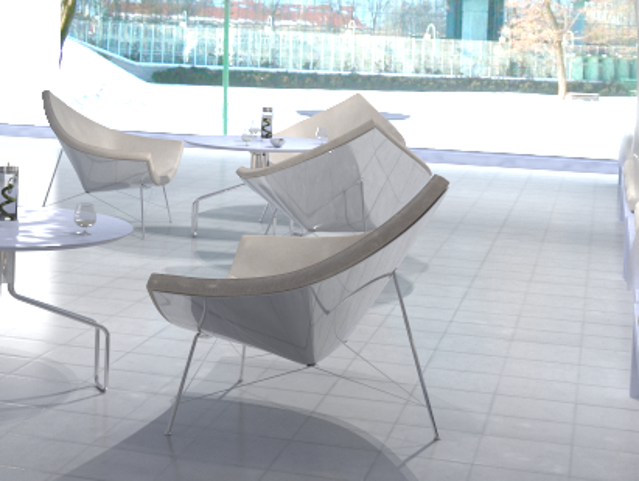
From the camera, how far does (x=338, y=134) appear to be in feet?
27.8

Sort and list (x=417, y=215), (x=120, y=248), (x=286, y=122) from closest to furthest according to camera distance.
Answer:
(x=417, y=215)
(x=120, y=248)
(x=286, y=122)

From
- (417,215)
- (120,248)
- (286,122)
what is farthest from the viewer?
(286,122)

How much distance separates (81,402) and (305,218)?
2396 millimetres

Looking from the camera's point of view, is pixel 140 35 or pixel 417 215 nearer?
pixel 417 215

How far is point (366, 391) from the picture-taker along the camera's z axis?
4.56 metres

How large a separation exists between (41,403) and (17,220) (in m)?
0.56

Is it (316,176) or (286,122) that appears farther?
(286,122)

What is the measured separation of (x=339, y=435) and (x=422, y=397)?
535 mm

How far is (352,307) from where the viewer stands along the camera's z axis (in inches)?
155

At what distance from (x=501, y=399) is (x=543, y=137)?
9.27 m

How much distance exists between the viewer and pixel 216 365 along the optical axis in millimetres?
4769

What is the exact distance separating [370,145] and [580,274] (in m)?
1.39

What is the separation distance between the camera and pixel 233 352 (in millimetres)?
4959

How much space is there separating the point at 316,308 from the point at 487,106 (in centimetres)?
1009

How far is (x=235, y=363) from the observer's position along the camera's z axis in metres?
4.80

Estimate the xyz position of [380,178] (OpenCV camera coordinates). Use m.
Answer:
(0.27, -0.28, 6.35)

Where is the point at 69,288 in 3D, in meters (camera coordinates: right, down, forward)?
(-1.07, 0.21, 5.90)

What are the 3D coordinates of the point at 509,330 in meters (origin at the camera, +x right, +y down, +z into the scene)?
(0.73, 0.34, 5.59)

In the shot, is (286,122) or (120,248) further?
(286,122)

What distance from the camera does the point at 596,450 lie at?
410cm

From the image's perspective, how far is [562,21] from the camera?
43.9ft

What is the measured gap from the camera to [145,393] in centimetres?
436
